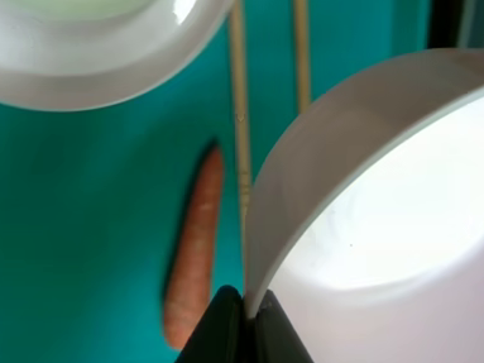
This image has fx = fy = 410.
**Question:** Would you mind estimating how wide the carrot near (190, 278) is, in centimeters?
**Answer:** The breadth of the carrot near (190, 278) is about 2.2 centimeters.

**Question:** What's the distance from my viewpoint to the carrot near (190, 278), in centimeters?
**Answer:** The range from the camera to the carrot near (190, 278) is 24.8 centimeters.

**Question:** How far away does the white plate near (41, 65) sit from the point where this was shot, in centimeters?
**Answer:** From where the picture was taken, the white plate near (41, 65) is about 21.6 centimeters away.

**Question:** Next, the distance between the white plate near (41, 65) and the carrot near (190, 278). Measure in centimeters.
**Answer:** In the real scene, the white plate near (41, 65) and the carrot near (190, 278) are separated by 14.6 centimeters, point to point.

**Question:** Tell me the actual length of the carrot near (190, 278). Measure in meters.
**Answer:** Lengthwise, the carrot near (190, 278) comes in at around 0.127 meters.

